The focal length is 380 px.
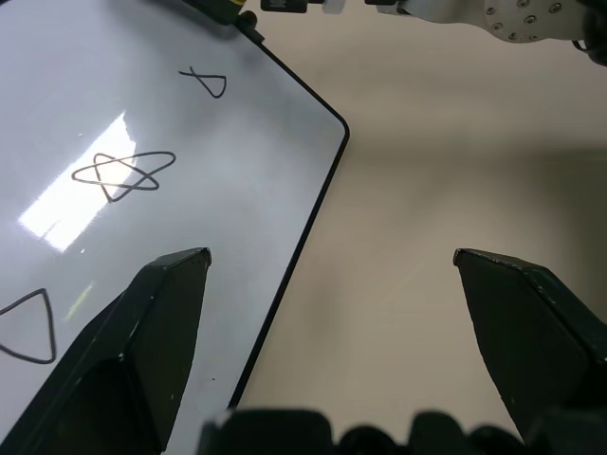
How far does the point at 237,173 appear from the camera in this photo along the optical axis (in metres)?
0.243

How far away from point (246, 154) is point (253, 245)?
63 mm

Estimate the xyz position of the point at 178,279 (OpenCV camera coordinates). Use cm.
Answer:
(-2.7, 1.1, 8.0)

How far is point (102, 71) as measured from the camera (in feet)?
0.687

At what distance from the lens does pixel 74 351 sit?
60mm

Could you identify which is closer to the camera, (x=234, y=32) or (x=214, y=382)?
(x=214, y=382)

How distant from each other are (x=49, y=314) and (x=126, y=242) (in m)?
0.047

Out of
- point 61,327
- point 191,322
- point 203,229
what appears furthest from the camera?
point 203,229

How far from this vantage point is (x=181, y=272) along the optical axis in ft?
0.266

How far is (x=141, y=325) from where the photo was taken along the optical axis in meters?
0.063

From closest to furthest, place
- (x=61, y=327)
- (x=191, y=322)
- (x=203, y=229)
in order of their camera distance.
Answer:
1. (x=191, y=322)
2. (x=61, y=327)
3. (x=203, y=229)

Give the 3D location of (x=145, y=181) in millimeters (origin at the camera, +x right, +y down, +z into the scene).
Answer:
(-88, -27, 207)

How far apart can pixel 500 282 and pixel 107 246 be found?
175mm

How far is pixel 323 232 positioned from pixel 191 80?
132 millimetres

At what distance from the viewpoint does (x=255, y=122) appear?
0.855 ft

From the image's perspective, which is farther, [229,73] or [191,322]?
[229,73]

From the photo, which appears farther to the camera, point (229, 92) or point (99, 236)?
point (229, 92)

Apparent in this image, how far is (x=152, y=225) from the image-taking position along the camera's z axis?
0.661 ft

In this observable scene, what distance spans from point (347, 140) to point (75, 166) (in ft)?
0.663

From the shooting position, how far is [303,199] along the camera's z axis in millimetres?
270

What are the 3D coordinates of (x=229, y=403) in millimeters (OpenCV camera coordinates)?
(-39, 92, 197)

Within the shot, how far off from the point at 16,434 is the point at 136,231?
6.06 inches

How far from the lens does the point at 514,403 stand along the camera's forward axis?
0.243 ft
